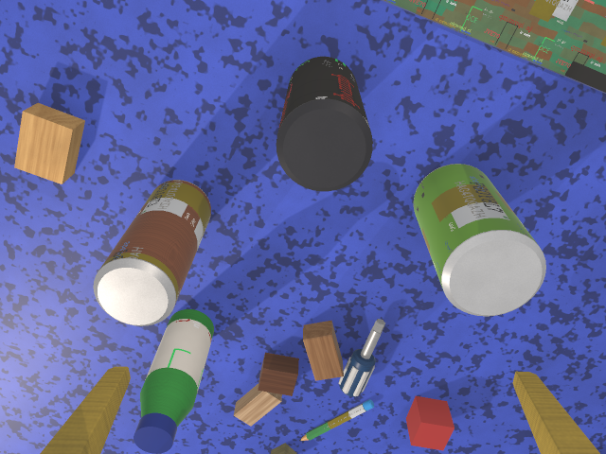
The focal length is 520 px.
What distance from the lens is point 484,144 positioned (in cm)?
41.5

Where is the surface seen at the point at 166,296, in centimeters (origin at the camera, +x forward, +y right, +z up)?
(32.9, -8.7, -4.4)

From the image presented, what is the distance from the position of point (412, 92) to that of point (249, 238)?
18.6 centimetres

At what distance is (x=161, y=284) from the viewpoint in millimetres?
325

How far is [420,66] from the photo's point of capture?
38.8 centimetres

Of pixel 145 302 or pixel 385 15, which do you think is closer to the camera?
pixel 145 302

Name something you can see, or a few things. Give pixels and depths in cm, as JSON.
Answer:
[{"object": "can", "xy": [324, 127], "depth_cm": 27.4}, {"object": "bottle", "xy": [173, 379], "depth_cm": 42.0}, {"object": "screwdriver", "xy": [361, 364], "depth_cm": 49.7}, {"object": "block", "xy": [48, 143], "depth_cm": 39.9}]

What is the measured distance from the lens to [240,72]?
393mm

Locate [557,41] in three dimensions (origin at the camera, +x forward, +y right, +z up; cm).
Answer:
(126.1, 62.0, 45.4)

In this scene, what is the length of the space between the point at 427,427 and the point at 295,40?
1.277ft

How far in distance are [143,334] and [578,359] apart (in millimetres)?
435

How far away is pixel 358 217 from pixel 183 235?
0.156 metres

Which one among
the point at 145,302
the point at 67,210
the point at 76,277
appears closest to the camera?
the point at 145,302

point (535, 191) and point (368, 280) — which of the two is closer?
point (535, 191)

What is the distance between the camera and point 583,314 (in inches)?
19.34

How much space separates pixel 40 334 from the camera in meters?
0.520

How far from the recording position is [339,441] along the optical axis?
1.910 ft

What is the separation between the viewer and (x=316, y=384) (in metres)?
0.543
